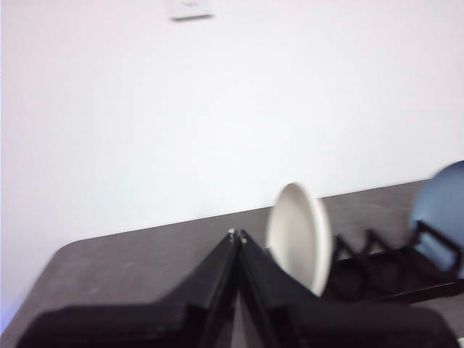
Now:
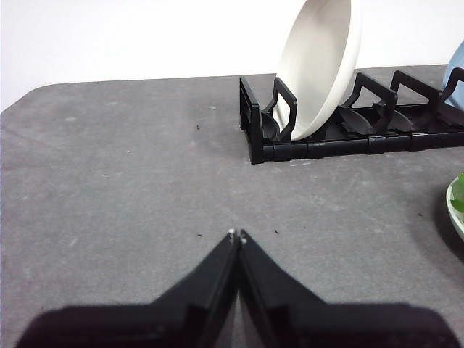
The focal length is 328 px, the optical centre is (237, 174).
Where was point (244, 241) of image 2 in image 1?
on the gripper
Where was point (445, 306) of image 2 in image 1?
out of view
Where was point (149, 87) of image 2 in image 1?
[160, 235]
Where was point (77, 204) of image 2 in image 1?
out of view
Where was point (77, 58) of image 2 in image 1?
[97, 215]
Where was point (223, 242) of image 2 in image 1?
on the gripper
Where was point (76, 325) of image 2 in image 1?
on the gripper
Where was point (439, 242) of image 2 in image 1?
out of view
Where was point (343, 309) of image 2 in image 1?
on the gripper
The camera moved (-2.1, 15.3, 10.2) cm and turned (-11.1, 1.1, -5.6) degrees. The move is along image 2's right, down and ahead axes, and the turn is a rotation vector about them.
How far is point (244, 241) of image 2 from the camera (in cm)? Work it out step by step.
Same point in image 1: it moves with the camera, so can't triangulate
Depth ≈ 11.8 cm
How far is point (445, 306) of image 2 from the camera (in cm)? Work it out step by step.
Same point in image 1: out of view, so can't triangulate
Depth ≈ 24.0 cm
